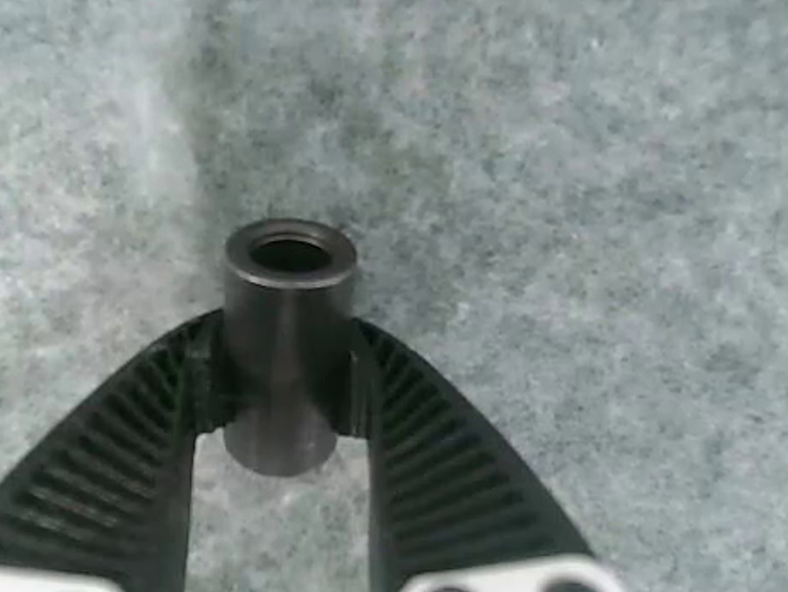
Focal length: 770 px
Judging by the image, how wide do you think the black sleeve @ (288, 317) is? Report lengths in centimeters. Maybe 1.9 cm.
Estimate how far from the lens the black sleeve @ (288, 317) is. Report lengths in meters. I'd estimate 0.105 m.
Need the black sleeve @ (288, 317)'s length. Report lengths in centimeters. Approximately 4.0 cm.
